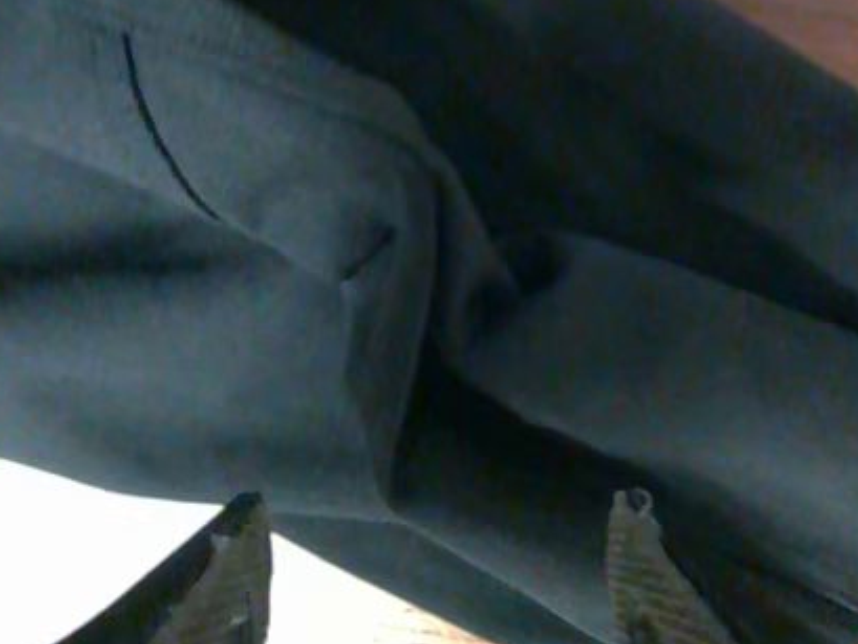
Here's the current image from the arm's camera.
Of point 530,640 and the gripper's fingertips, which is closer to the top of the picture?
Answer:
The gripper's fingertips
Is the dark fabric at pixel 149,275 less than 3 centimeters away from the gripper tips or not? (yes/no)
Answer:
No
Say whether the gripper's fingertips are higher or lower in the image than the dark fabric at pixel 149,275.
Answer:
Lower
